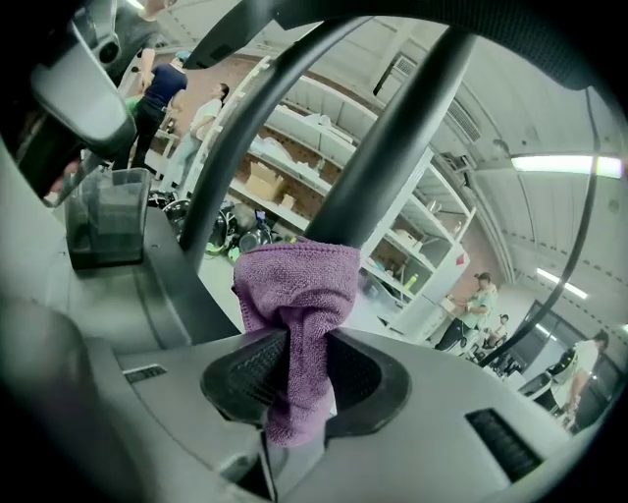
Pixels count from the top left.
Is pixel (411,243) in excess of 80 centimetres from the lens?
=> yes
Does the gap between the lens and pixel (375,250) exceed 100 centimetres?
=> yes
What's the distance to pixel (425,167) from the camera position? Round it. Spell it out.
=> one hundred seventeen centimetres
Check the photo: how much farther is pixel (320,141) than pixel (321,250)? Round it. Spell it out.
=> one hundred twenty-eight centimetres
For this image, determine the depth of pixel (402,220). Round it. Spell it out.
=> one hundred ninety-seven centimetres
